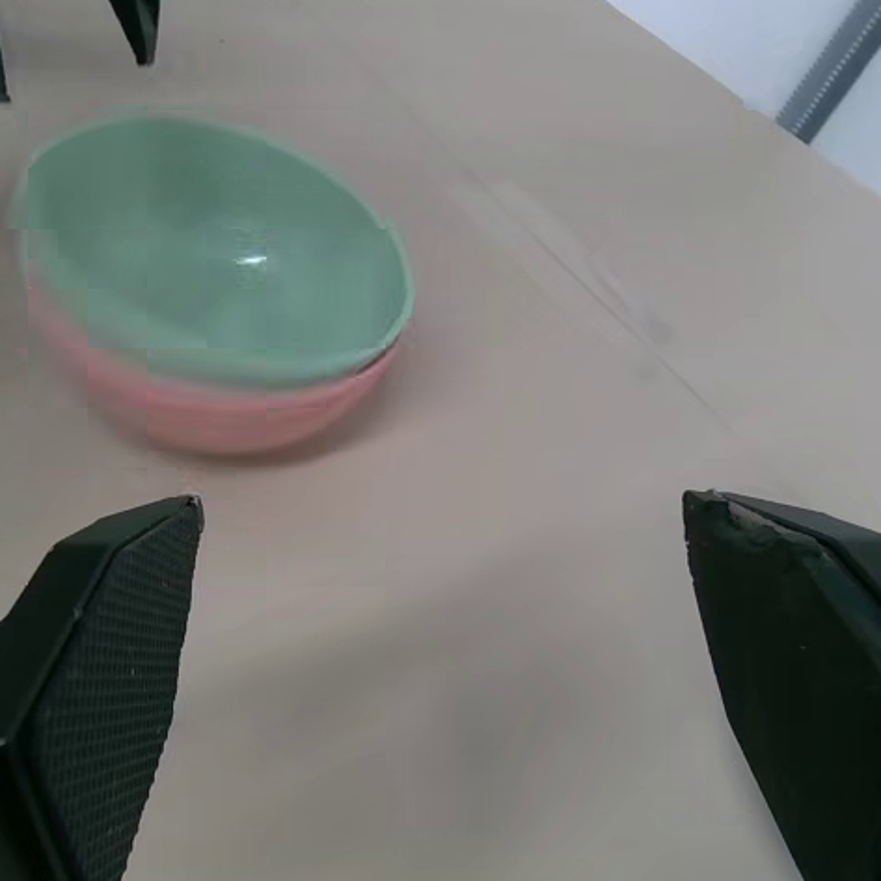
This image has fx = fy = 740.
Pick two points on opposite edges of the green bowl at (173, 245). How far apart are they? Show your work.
Real size ≈ 13.6 cm
Edges: (20, 220), (411, 285)
Apparent size = √((411 − 20)² + (285 − 220)²) = 396 px
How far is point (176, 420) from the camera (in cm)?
23.9
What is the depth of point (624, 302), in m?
0.411
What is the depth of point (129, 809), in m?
0.074
